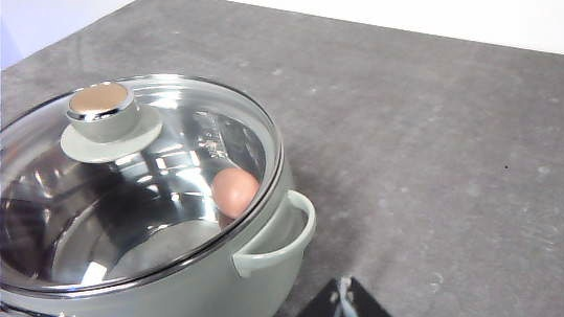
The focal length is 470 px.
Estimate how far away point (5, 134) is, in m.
0.380
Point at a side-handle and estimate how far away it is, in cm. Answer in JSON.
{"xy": [247, 263], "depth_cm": 31.6}
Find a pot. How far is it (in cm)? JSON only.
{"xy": [131, 278], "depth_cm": 28.5}
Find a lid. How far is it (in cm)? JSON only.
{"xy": [75, 222], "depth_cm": 42.2}
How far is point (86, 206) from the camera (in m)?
0.426
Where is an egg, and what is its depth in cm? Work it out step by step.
Location: (235, 185)
Opposite edges: (219, 208), (245, 170)
Size in pixels = √((245 - 219)² + (208 - 170)²) = 46 px
True size ≈ 4.2 cm
Distance = focal length · true size / size in pixels = 470 · 4.2 / 46 = 42.9 cm
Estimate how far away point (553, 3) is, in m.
0.679
